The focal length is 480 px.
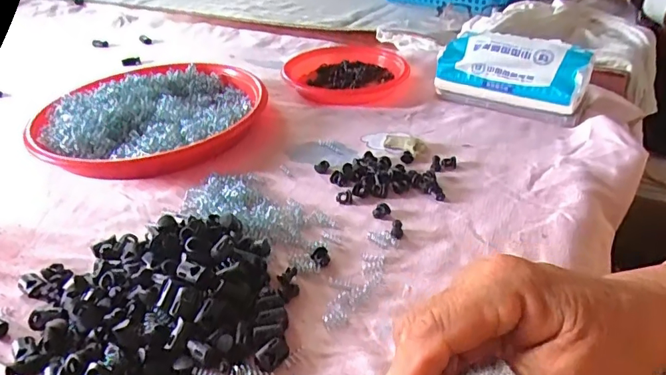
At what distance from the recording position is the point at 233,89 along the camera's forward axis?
616 millimetres

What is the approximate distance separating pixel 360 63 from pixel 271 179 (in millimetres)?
329

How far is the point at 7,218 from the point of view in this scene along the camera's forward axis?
421 millimetres

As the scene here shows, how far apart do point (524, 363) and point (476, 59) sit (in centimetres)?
44.9

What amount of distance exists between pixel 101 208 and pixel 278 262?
0.183 m

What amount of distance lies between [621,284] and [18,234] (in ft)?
1.423

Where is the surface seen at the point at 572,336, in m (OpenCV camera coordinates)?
(0.095, 0.059, 0.188)

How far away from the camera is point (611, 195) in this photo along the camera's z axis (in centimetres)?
41.5

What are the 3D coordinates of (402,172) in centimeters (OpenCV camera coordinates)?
(6.5, -1.4, 44.3)

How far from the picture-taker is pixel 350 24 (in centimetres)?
96.6

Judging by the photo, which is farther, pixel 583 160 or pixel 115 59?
pixel 115 59

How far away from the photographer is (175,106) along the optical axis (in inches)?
21.23

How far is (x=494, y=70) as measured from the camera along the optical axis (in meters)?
0.562

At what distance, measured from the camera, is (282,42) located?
80.9cm

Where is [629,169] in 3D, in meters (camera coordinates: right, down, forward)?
(0.275, -0.016, 0.441)

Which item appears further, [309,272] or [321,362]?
[309,272]

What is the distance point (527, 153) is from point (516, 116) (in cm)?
9.1

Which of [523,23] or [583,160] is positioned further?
[523,23]

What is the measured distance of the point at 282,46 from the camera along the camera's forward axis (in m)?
0.805

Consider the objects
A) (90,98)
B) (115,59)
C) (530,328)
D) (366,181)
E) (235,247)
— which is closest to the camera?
(530,328)

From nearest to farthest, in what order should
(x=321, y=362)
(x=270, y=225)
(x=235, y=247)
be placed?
(x=321, y=362), (x=235, y=247), (x=270, y=225)

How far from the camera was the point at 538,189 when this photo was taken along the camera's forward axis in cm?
42.4

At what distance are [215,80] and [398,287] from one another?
0.418 m
